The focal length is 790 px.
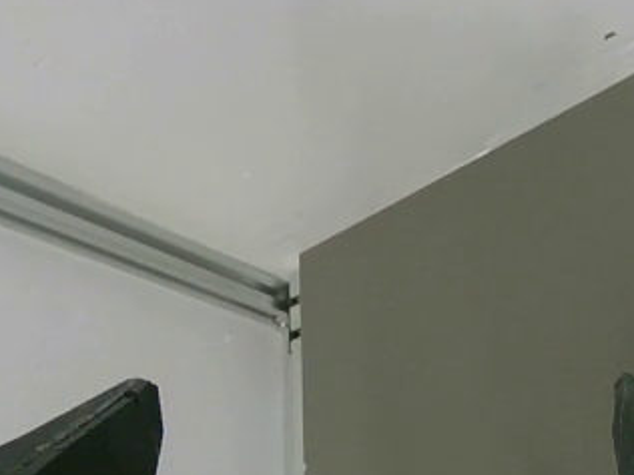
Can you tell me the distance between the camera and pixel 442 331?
49.8 centimetres

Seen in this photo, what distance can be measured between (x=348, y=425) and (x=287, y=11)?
0.272 m

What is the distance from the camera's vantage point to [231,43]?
0.445m

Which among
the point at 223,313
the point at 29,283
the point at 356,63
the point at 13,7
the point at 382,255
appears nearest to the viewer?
the point at 13,7

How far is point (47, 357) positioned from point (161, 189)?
13.6 centimetres

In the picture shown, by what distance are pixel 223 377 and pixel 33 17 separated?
0.297 metres

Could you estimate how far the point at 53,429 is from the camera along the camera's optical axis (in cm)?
11.6

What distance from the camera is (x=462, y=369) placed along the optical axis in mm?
474

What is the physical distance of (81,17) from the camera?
429 millimetres

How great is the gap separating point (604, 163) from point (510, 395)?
0.483 feet

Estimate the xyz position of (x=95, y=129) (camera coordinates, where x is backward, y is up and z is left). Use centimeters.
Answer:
(-50.4, 6.6, 13.7)

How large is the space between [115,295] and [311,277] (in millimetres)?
147

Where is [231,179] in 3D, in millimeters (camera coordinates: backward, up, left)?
(-550, 39, 58)

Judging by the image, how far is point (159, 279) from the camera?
1.971 ft

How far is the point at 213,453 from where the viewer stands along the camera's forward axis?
1.887 feet

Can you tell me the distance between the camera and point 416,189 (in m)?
0.561

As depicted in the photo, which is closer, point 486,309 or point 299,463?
point 486,309

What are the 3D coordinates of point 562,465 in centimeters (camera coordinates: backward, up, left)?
(-40.2, -12.2, -13.1)

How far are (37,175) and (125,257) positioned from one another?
83 mm

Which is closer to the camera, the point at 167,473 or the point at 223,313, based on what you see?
the point at 167,473

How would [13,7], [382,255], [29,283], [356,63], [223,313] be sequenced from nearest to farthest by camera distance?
1. [13,7]
2. [356,63]
3. [29,283]
4. [382,255]
5. [223,313]

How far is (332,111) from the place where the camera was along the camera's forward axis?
19.39 inches

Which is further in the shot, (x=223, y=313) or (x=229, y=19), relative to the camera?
(x=223, y=313)
